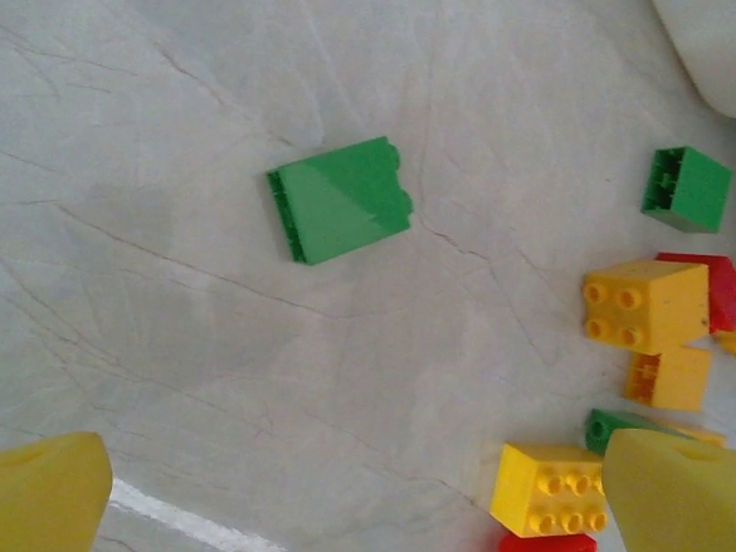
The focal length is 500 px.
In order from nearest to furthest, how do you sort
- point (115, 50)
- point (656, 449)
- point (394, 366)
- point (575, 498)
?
point (656, 449) < point (115, 50) < point (394, 366) < point (575, 498)

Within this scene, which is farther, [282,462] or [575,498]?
[575,498]

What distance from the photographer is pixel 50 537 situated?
75 mm

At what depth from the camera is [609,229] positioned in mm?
230

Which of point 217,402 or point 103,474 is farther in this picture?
point 217,402

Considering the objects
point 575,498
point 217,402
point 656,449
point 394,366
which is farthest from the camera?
point 575,498

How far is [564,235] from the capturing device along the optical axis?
0.218 metres

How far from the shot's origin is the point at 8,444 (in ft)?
0.433

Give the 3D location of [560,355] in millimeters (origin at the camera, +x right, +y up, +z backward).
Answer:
(86, -36, -224)

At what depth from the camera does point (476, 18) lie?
0.611 feet

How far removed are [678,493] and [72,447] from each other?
0.317 ft

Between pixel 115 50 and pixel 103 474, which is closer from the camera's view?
pixel 103 474

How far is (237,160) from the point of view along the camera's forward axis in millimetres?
152

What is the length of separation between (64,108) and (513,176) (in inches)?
6.26

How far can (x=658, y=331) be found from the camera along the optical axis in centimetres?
20.3

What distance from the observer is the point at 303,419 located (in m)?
0.171

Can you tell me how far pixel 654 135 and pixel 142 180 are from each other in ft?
0.748

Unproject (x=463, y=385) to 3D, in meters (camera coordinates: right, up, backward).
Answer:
(0.038, -0.044, -0.201)

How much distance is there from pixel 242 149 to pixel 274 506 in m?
0.121

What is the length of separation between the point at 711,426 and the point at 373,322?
0.752 ft

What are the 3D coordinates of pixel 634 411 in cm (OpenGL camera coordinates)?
(13.4, -6.8, -25.1)

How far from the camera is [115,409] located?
0.471ft
